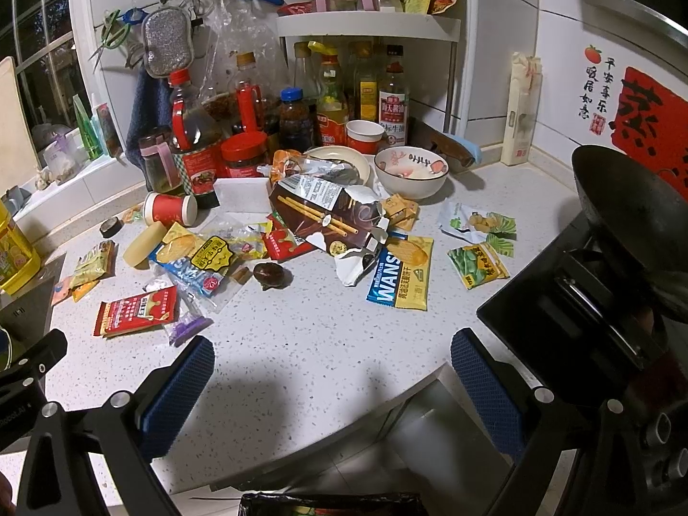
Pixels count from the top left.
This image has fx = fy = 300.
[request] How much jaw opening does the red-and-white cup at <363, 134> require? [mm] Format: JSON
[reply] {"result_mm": 66}
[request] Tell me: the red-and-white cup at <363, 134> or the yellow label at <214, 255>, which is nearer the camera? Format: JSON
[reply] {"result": "yellow label"}
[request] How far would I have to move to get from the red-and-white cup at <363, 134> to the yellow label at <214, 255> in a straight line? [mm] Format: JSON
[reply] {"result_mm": 336}
